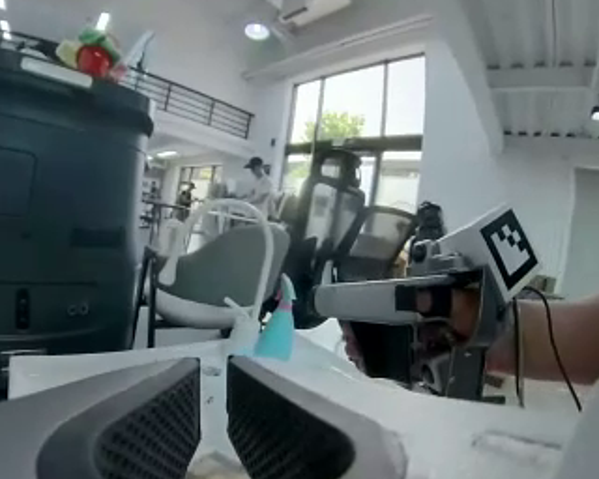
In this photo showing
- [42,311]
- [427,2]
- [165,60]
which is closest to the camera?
[42,311]

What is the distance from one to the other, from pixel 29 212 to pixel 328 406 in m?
0.586

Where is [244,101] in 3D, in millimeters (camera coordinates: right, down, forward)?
(-1332, -3694, 6951)

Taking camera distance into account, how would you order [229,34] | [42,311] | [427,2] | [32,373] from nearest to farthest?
[32,373], [42,311], [427,2], [229,34]

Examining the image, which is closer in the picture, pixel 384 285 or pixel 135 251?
pixel 384 285

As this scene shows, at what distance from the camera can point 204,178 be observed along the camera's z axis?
6.474 m

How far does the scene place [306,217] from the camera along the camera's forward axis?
1.326 metres

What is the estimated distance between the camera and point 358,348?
0.249 metres

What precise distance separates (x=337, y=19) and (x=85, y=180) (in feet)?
21.683

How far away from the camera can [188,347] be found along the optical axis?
575 mm

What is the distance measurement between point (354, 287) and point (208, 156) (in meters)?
7.117

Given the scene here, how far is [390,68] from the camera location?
17.697 feet

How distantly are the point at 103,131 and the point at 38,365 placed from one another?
0.481m

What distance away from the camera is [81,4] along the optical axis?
3258 mm

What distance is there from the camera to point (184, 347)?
569 mm

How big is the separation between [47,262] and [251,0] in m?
6.836

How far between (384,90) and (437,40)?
1.436 metres

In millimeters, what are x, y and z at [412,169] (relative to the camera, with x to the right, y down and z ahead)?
(2095, -1228, 5167)

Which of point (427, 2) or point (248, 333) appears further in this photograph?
point (427, 2)

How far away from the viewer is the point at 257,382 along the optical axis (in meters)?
0.089

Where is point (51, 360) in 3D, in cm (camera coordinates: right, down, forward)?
(-41.0, 22.8, 35.0)

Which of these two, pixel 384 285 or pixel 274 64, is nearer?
pixel 384 285

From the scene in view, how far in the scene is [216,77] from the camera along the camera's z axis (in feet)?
20.096
